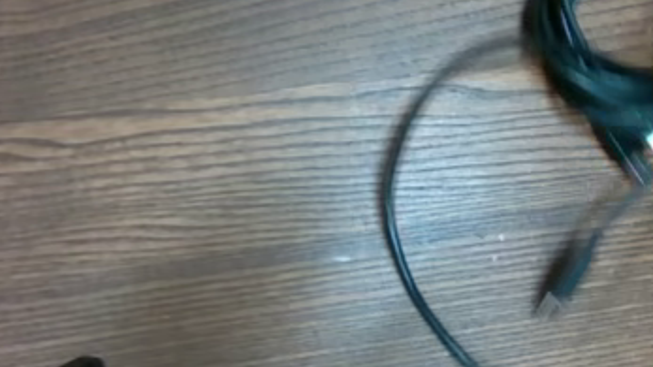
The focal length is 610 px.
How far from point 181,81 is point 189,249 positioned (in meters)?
0.079

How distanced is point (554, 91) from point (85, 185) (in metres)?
0.230

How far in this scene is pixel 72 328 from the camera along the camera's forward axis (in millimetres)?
288

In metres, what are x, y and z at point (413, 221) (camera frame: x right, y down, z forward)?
(0.042, 0.018, 0.294)

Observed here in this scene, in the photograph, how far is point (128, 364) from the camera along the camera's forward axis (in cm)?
28.7

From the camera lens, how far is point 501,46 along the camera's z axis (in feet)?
0.994

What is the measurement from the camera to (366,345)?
288 millimetres

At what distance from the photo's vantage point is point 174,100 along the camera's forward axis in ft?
0.979

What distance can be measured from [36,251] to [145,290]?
0.050 metres

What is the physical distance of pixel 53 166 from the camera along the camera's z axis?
0.295m

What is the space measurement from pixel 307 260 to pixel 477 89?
11.9cm

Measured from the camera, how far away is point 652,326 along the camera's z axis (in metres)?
0.290

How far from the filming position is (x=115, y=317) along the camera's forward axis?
0.289m

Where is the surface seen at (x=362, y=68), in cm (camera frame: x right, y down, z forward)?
(1.8, -5.6, 30.1)

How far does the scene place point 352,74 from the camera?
0.301m

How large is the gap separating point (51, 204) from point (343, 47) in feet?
0.496

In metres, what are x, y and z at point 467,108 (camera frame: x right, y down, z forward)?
(0.071, -0.038, 0.300)

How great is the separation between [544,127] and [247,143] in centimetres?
14.7
